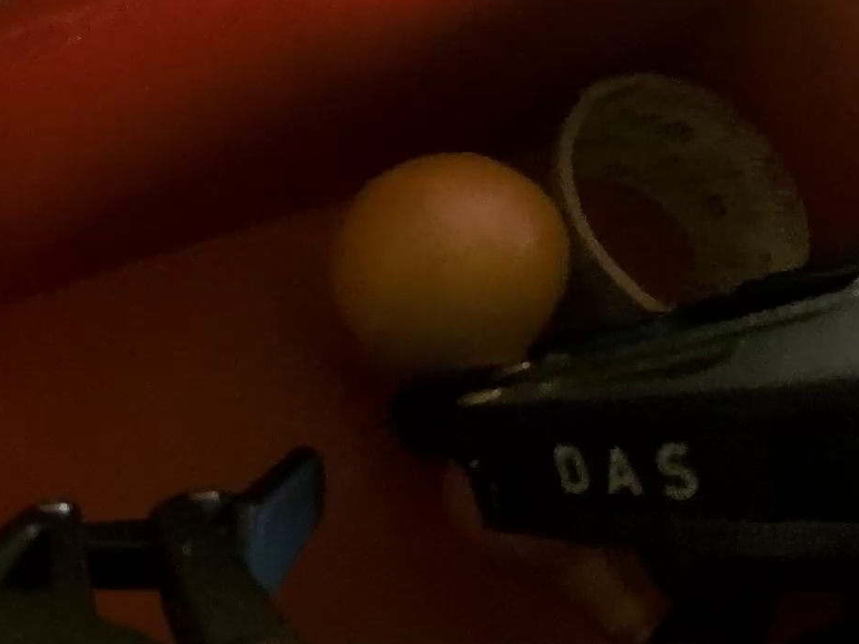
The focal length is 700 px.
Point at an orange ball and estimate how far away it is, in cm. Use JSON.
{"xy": [449, 252], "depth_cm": 14.1}
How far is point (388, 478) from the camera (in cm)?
19.3
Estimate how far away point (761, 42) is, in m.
0.185
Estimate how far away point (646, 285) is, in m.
0.231
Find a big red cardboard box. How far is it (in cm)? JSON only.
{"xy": [25, 207], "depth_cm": 13.7}
